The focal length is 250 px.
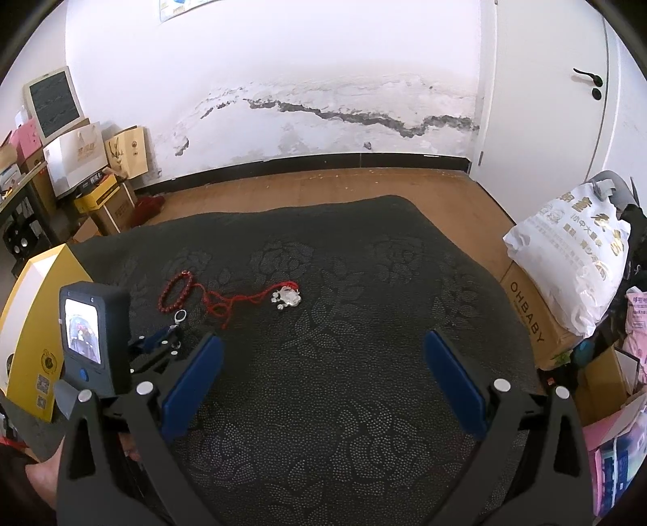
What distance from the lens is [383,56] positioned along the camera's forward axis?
3.340 feet

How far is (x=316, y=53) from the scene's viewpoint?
100.8cm

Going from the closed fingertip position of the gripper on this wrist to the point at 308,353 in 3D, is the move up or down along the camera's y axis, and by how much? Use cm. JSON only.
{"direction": "down", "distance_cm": 5.8}

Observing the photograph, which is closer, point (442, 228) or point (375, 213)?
point (375, 213)

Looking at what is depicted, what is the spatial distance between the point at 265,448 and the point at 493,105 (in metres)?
1.80

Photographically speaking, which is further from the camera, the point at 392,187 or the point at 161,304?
the point at 392,187

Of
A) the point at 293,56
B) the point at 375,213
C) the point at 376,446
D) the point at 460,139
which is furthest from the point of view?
the point at 460,139

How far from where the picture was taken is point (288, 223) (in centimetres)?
41.8

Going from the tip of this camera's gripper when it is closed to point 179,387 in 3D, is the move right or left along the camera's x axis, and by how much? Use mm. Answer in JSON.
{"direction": "left", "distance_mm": 52}

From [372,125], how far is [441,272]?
4.458 feet

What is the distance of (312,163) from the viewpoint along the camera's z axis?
151.7 cm

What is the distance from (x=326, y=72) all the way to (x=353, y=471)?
5.214ft

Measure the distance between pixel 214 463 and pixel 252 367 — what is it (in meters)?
0.12

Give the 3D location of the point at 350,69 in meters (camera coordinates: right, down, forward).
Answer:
(0.147, -1.117, 1.091)

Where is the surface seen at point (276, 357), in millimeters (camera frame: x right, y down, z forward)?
(-53, 100, 255)

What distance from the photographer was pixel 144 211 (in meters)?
1.29

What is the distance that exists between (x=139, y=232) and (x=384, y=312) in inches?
20.76

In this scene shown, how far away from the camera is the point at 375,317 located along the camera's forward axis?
284 mm

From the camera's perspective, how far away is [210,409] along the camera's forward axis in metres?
0.21

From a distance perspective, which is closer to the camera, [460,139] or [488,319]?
[488,319]

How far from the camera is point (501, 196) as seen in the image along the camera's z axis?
1.21 meters

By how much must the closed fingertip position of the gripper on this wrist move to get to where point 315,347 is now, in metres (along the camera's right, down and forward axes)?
(-0.012, 0.053, 0.133)

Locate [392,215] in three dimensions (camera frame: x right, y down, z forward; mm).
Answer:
(118, -88, 422)

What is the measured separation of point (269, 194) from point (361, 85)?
0.86 m

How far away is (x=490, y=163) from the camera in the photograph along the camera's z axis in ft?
4.07

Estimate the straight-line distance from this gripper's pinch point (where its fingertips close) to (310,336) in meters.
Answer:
0.15

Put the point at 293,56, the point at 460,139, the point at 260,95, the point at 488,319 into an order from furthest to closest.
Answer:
the point at 460,139 → the point at 260,95 → the point at 293,56 → the point at 488,319
